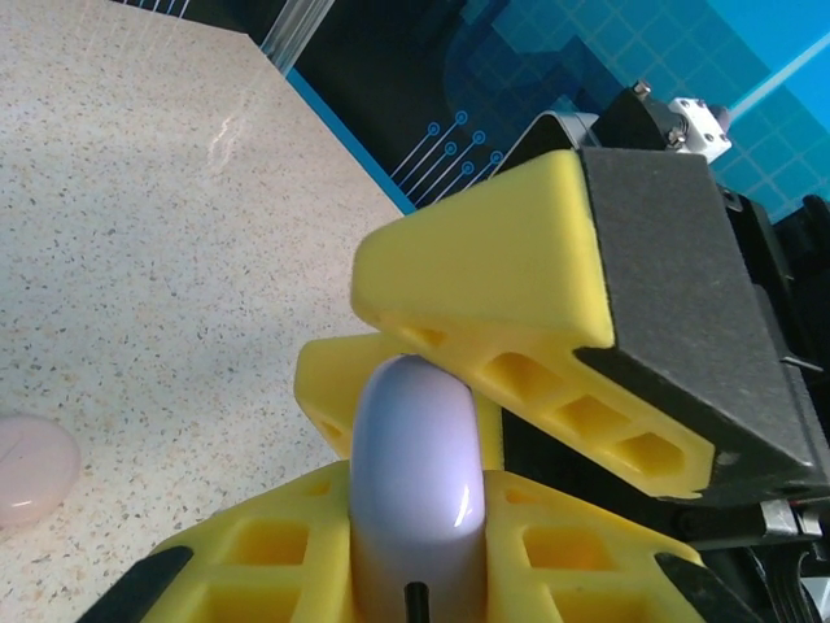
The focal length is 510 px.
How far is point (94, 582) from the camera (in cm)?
22.8
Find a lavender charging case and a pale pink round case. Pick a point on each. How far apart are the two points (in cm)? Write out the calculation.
Lavender charging case: at (415, 454), depth ~ 7.0 cm
Pale pink round case: at (25, 467), depth ~ 22.1 cm
Difference in the image plane ~ 17.9 cm
Depth difference = 22.1 - 7.0 = 15.1 cm
Straight-line distance = sqrt(difference in the image plane**2 + depth difference**2) = sqrt(17.9**2 + 15.1**2) = 23.4 cm
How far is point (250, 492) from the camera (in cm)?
30.5
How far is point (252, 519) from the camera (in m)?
0.070
